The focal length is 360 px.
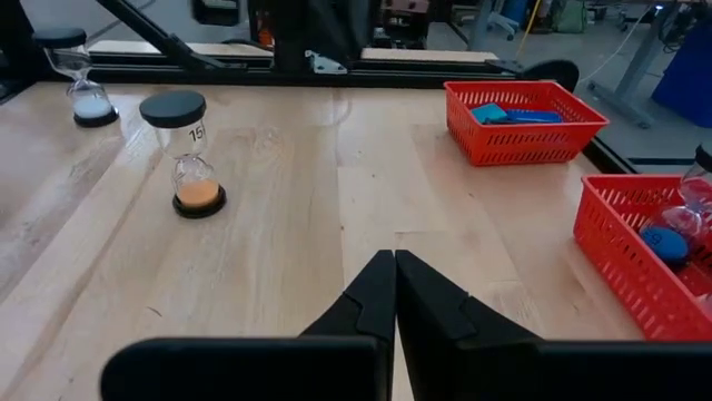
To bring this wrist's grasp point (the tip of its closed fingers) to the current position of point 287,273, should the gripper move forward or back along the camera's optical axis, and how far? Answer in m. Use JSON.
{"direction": "forward", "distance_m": 0.168}

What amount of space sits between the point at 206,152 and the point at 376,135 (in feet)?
0.647

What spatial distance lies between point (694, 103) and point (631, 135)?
0.574 meters

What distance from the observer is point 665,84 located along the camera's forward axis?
96.87 inches

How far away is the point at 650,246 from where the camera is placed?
29.3 centimetres

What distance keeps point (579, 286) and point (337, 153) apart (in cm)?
26.5

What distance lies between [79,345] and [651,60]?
3.065m

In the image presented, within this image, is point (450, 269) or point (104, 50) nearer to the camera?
point (450, 269)

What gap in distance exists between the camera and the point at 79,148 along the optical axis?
0.393 m

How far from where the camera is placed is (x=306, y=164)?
39.0cm

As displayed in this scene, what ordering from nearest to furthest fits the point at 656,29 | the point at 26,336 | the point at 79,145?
the point at 26,336 < the point at 79,145 < the point at 656,29

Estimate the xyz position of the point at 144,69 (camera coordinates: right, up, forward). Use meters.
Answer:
(-0.311, 0.194, 0.519)

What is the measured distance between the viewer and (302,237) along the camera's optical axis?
30.7 cm

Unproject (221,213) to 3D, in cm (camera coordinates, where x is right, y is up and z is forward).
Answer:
(-12.3, -0.9, 32.5)

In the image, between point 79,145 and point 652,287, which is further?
point 79,145

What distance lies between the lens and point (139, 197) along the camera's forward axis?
336 mm

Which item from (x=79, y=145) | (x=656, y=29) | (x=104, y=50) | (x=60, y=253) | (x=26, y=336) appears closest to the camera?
(x=26, y=336)

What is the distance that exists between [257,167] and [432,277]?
32.5 cm

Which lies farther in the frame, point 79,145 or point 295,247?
point 79,145

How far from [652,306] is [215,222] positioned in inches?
13.15

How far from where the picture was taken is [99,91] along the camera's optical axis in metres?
0.429

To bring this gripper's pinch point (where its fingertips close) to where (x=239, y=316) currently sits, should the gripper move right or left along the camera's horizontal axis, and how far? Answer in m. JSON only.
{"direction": "left", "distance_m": 0.092}

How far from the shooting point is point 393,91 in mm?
543

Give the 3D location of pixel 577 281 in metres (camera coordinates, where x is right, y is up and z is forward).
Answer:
(0.174, -0.061, 0.284)

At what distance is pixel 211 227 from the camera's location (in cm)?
31.1

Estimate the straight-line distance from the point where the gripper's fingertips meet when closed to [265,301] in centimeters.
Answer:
17.4

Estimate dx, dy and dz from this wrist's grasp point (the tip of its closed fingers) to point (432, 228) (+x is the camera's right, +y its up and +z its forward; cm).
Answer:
(5.5, -0.4, 21.3)
